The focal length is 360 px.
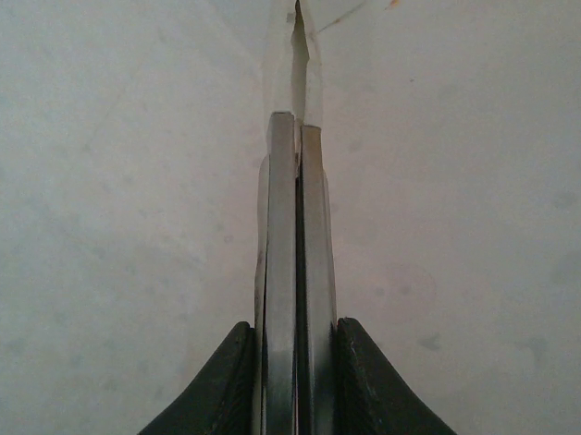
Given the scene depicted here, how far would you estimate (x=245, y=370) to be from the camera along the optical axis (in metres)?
0.077

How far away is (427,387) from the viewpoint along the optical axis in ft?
0.569

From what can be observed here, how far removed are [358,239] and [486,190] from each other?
0.236 ft

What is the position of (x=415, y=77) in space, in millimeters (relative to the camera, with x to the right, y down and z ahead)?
(67, -75, 191)

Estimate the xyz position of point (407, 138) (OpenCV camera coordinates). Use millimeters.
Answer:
(62, -42, 192)

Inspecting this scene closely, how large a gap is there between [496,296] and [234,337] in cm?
12.6

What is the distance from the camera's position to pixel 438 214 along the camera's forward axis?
177 mm

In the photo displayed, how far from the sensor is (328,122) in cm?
23.2

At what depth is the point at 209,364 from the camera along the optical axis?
0.070 metres

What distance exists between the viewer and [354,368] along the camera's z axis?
0.229ft

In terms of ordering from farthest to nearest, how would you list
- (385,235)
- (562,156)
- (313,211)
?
(385,235) > (562,156) > (313,211)

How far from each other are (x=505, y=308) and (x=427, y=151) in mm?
81

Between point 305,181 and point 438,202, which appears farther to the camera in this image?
point 438,202

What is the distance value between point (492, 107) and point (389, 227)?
0.075 meters

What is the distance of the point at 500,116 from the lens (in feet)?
0.526

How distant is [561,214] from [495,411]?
0.087 metres

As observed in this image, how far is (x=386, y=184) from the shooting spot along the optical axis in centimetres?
19.9

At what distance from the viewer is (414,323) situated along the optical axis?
0.181 meters

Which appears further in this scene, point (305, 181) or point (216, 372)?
point (305, 181)

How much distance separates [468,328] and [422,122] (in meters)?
0.103

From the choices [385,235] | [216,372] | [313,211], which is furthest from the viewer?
[385,235]

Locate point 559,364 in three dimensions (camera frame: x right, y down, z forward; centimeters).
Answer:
(10.4, 5.7, 13.8)

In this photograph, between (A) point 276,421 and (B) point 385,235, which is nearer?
(A) point 276,421
